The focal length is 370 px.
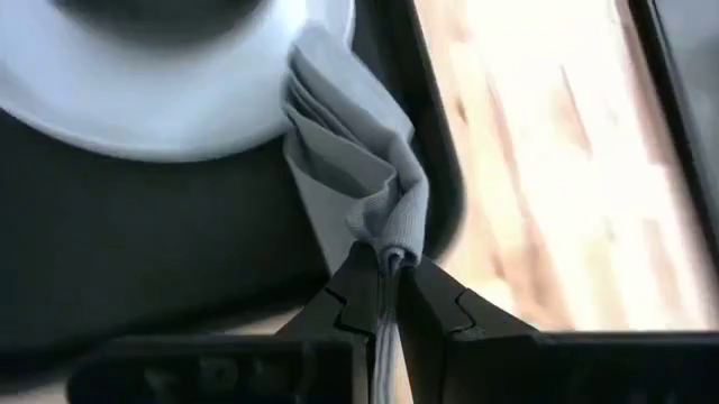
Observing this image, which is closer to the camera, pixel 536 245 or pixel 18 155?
pixel 18 155

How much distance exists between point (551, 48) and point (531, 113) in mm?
84

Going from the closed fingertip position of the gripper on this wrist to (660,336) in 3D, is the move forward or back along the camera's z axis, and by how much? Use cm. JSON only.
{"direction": "back", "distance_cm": 7.1}

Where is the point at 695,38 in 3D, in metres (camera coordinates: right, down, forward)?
(0.438, -0.211, 0.471)

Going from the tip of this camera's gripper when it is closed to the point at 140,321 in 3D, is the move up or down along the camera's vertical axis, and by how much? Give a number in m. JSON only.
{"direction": "down", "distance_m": 0.055}

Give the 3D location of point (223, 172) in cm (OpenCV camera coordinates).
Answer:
(-9.4, -2.0, 25.4)

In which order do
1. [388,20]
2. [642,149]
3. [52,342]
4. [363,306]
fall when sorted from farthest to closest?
[642,149]
[388,20]
[52,342]
[363,306]

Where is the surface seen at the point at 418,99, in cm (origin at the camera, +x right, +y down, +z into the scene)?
(5.0, -8.5, 30.6)

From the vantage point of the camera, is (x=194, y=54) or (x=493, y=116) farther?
(x=493, y=116)

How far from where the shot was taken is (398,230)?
9.9 cm

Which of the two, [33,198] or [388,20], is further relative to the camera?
[388,20]

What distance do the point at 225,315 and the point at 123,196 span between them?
0.329ft

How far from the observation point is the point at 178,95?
24.8 cm

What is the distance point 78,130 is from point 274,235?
133 millimetres

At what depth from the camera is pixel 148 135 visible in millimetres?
236

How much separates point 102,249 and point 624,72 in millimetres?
530

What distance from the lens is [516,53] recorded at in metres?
0.365

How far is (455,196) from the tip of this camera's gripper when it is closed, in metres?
0.196

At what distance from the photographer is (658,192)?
0.402 m

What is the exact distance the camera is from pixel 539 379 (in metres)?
0.038

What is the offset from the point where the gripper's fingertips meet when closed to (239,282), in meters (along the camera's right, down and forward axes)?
(-0.090, 0.036, 0.137)

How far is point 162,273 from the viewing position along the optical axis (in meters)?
0.233

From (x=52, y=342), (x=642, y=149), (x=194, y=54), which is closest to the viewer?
(x=52, y=342)

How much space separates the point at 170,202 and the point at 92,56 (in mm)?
106

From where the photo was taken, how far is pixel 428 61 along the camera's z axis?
0.305m

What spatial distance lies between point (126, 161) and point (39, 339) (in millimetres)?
113

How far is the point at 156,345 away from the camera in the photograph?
35 mm
